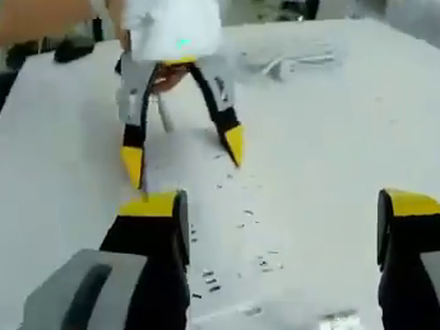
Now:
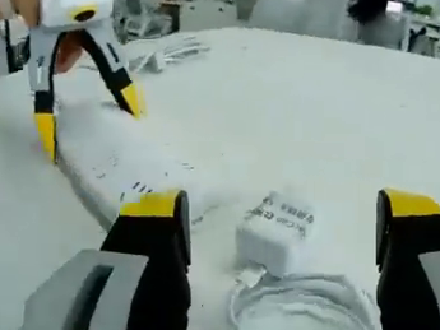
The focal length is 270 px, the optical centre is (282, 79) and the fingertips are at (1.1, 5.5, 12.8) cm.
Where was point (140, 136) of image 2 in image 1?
[229, 205]
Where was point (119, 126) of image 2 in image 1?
[210, 183]
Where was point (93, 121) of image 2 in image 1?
[186, 166]
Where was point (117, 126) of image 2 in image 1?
[209, 183]
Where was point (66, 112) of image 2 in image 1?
[162, 139]
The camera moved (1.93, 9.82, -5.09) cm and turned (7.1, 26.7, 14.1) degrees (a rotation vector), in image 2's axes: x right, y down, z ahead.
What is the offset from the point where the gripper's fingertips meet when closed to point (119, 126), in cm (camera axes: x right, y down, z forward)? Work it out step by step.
In image 1: (210, 183)
Lens distortion: large, but it mostly cancels out here
Corrected for the turn = (210, 183) rotated by (-7.1, -26.7, -14.1) degrees = (78, 298)
Shift in y = 298 - 126 = 172 px
Pixels from centre = 298 - 79 = 219 px
Depth = (focal length × move down - pixels from centre × move ahead) / shift = (270 × 9.82 - 219 × (-5.09)) / 172 = (2651.4 - (-1114.71)) / 172 = 3766.11 / 172 = 21.9 cm
Right of the camera ≈ -15.5 cm
Down from the camera ≈ 4.5 cm
Offset = (right, down, depth) - fingertips = (-15.5, 4.5, 21.9) - (1.1, 5.5, 12.8) = (-16.6, -1.0, 9.1) cm
Between the fingers? no
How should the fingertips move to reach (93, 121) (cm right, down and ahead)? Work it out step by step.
In image 1: (186, 166)
Lens distortion: large, but it mostly cancels out here
Corrected for the turn = (186, 166) rotated by (-7.1, -26.7, -14.1) degrees = (32, 293)
Shift in y = 293 - 121 = 172 px
Pixels from centre = 293 - 79 = 214 px
Depth = (focal length × move down - pixels from centre × move ahead) / shift = (270 × 9.82 - 214 × (-5.09)) / 172 = (2651.4 - (-1089.26)) / 172 = 3740.66 / 172 = 21.7 cm
Right of the camera ≈ -18.7 cm
Down from the camera ≈ 4.2 cm
Offset = (right, down, depth) - fingertips = (-18.7, 4.2, 21.7) - (1.1, 5.5, 12.8) = (-19.8, -1.3, 8.9) cm
Between the fingers? no
